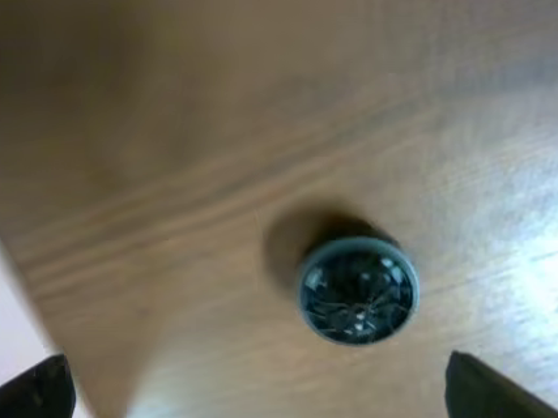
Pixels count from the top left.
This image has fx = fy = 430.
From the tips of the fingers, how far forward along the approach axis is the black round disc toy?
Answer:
The black round disc toy: 3.1 inches.
